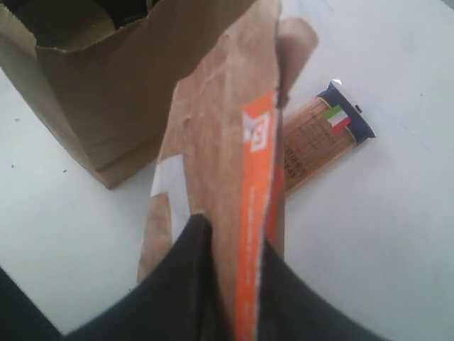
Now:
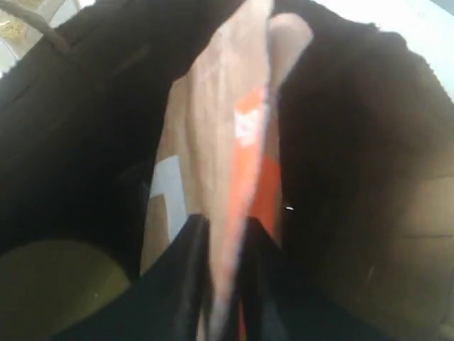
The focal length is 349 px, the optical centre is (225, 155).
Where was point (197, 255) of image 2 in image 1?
on the gripper
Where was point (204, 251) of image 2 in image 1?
on the gripper
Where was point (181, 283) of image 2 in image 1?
on the gripper
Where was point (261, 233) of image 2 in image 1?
on the gripper
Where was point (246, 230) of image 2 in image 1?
on the gripper
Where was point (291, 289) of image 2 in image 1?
on the gripper
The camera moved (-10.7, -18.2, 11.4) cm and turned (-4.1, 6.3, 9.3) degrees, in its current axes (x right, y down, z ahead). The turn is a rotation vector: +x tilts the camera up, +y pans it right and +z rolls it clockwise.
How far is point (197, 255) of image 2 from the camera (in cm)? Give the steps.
In image 1: it moves with the camera, so can't triangulate
Estimated depth ≈ 8.5 cm
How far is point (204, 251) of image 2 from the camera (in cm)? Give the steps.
In image 1: it moves with the camera, so can't triangulate
Estimated depth ≈ 9.2 cm
